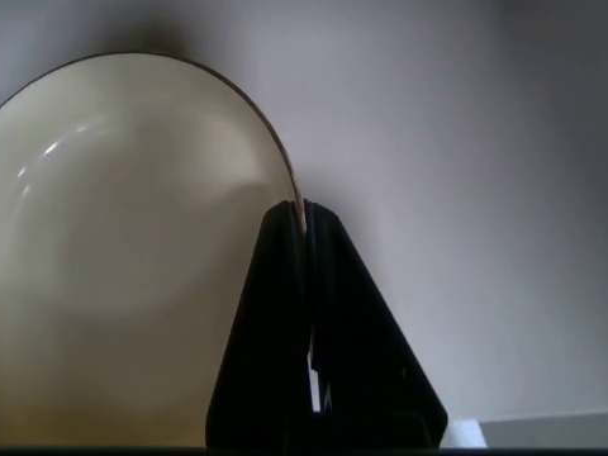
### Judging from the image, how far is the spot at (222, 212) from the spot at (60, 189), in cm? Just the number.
6.8

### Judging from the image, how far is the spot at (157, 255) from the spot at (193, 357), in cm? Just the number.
4.2

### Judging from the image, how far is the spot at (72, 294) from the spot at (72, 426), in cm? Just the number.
4.8

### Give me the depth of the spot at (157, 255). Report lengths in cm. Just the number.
15.9

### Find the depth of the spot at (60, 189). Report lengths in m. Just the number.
0.160

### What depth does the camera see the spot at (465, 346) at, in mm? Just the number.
157

